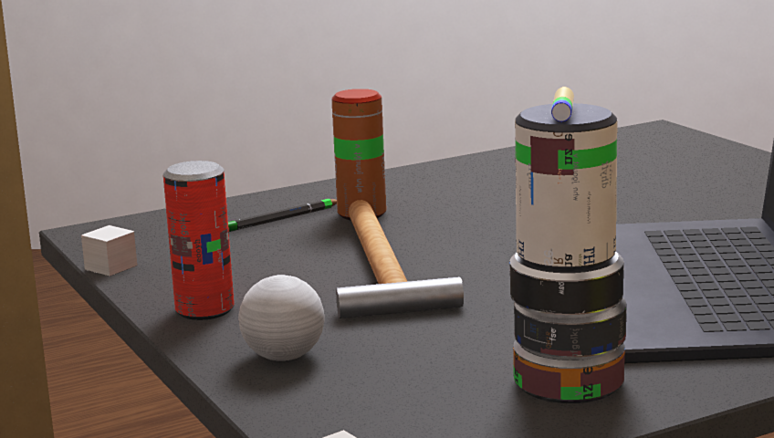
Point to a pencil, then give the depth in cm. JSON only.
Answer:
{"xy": [280, 214], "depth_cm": 153.1}

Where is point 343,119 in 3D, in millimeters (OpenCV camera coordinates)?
(-45, -104, 1488)

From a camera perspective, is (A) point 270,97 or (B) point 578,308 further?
(A) point 270,97

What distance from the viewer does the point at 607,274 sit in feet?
3.417

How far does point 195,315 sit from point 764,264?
519mm

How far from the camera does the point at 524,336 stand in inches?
42.24

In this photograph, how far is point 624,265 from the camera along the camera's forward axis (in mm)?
1320

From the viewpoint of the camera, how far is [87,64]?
417.9cm

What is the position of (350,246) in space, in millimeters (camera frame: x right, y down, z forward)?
(-36, 28, 1441)

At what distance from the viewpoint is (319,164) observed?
4146mm

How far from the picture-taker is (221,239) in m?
1.249

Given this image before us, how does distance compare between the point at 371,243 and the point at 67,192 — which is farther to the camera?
the point at 67,192

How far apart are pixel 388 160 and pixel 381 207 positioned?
8.482 feet

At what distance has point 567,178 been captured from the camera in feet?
3.330

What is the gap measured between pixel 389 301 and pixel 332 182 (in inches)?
17.48

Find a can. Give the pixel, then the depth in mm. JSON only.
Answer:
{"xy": [359, 150], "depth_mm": 1494}

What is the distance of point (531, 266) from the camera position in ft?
3.452

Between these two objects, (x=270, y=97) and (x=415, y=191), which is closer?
(x=415, y=191)

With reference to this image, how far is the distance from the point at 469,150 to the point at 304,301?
2.939m
